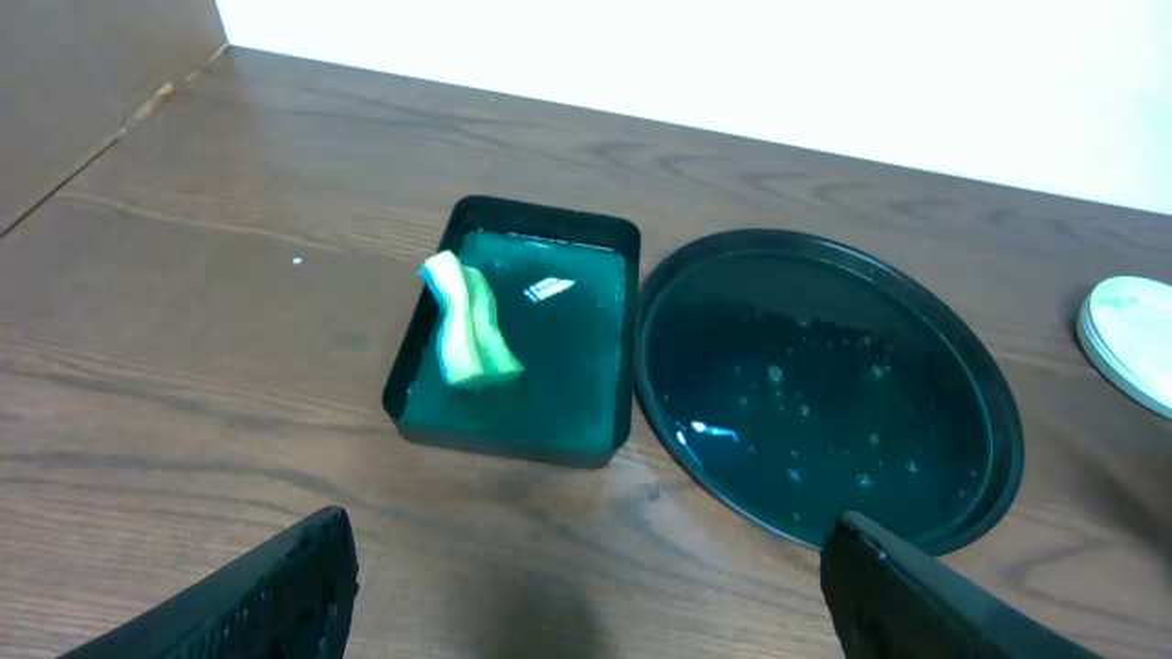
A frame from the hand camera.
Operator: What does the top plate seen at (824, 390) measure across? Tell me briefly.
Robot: About 34.9 centimetres across.
